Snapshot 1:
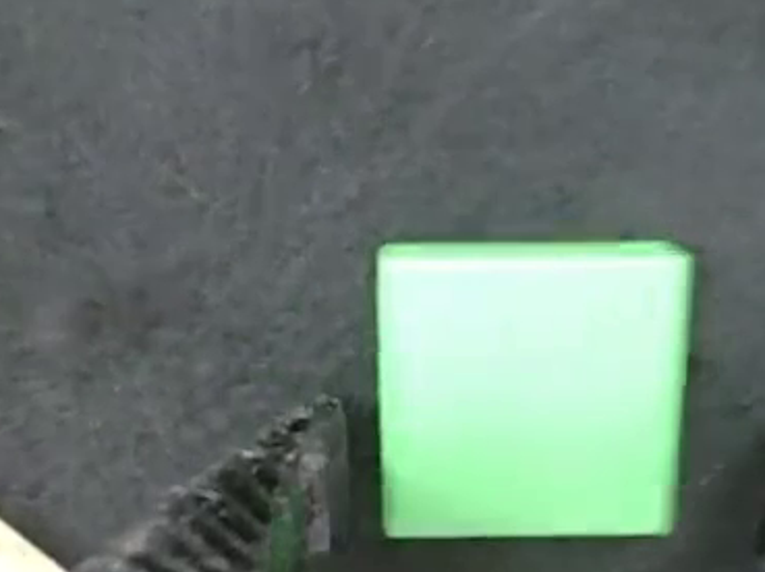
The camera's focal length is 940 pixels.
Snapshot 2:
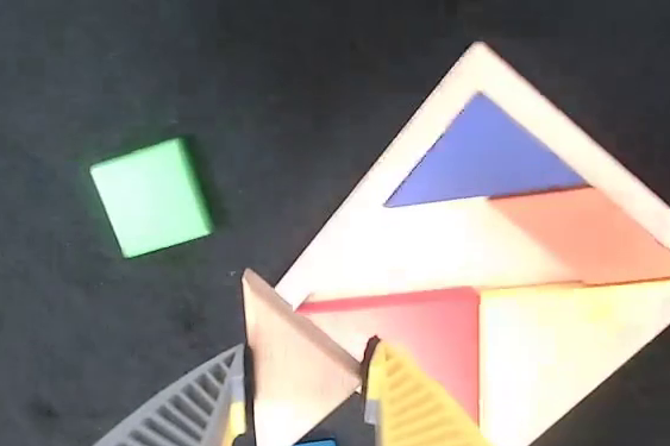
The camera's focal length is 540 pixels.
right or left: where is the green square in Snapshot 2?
Left.
